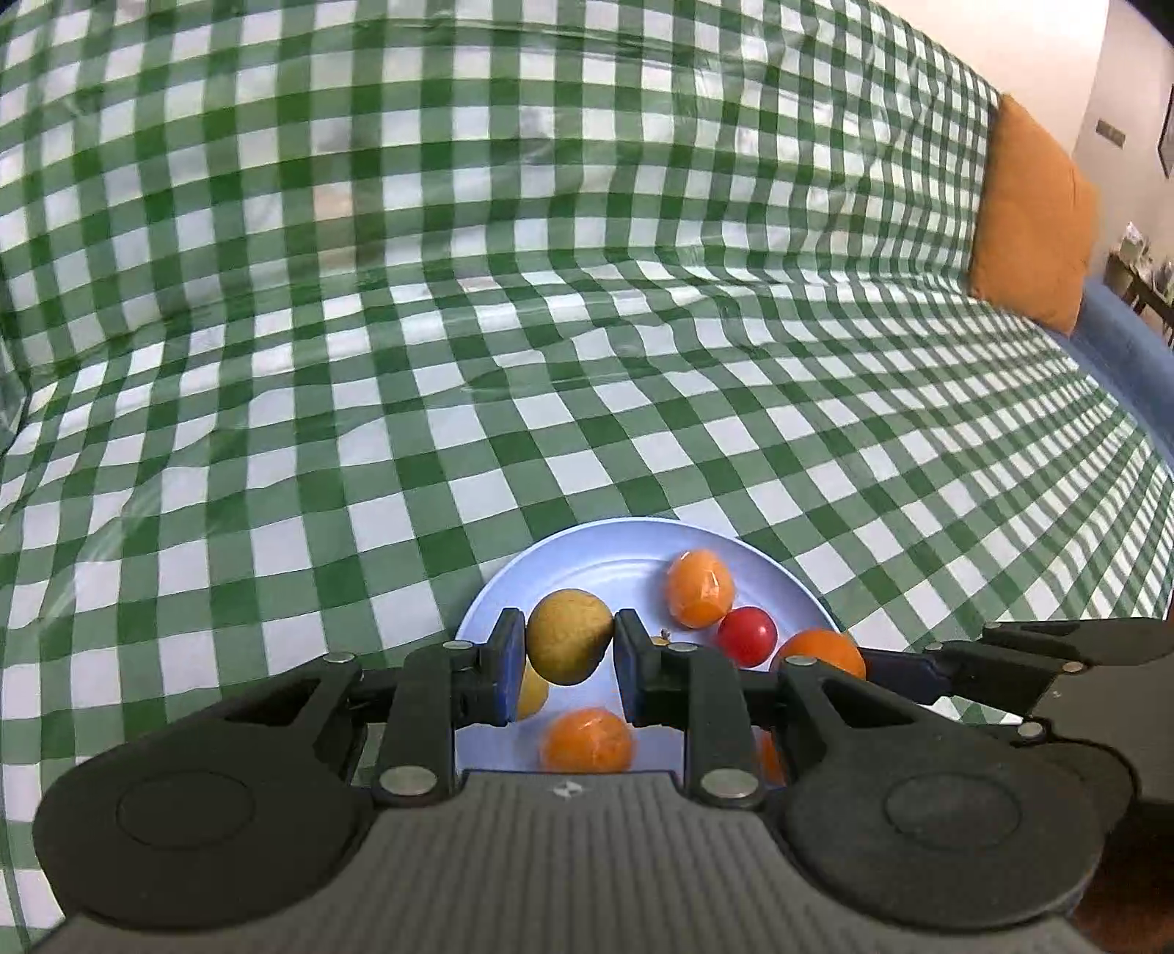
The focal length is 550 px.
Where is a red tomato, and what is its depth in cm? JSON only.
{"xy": [748, 634], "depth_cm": 25.2}
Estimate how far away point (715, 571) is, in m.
0.27
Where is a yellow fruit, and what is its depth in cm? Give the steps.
Location: (569, 630)
Endpoints: (547, 680), (585, 592)
Span in pixels = √((585 − 547)² + (680 − 592)²) = 96 px
Real span ≈ 2.6 cm
Distance = focal length × real span / span in pixels = 550 × 2.6 / 96 = 14.9 cm
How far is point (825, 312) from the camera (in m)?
0.55
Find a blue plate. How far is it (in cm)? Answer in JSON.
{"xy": [617, 561], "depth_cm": 28.8}
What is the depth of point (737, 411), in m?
0.40
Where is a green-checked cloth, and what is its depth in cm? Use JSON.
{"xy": [373, 296], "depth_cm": 43.1}
